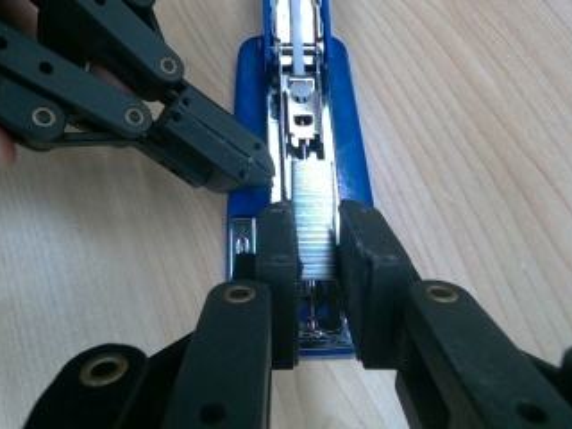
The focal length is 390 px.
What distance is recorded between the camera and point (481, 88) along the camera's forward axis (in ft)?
0.591

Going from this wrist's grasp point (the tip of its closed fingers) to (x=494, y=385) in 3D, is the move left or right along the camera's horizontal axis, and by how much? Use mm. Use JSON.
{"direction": "right", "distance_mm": 18}

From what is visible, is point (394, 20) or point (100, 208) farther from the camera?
point (394, 20)

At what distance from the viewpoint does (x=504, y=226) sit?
0.527 feet

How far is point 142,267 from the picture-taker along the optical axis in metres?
0.149

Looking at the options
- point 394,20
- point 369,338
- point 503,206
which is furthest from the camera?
point 394,20

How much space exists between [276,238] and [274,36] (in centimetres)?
9.9

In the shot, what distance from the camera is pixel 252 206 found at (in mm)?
141

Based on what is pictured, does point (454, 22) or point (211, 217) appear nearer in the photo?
point (211, 217)

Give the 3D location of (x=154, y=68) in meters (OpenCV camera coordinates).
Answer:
(-0.038, -0.042, 0.112)

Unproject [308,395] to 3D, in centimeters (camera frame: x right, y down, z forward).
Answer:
(0.8, 6.5, 13.8)

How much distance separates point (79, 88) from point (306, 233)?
6.9 cm

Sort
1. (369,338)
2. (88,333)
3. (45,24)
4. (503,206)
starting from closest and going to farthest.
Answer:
(369,338) → (45,24) → (88,333) → (503,206)

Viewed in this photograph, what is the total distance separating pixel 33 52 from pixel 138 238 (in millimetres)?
76

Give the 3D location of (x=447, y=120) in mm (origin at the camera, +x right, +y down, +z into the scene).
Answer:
(73, -42, 174)

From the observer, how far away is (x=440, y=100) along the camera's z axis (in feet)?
0.582

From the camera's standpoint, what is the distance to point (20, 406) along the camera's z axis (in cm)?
13.3

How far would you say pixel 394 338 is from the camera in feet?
0.247

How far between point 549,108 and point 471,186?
59 millimetres

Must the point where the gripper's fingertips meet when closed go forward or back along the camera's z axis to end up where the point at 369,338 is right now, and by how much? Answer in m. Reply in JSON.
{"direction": "back", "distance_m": 0.037}

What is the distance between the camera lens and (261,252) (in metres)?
0.073

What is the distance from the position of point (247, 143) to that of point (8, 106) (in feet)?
0.209

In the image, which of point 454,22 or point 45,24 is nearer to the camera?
point 45,24

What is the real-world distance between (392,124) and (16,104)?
0.138m

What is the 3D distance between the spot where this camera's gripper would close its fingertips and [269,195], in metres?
0.029

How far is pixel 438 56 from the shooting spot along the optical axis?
7.27 inches

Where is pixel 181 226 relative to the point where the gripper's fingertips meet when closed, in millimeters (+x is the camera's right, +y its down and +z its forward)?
(-50, -2, 43)
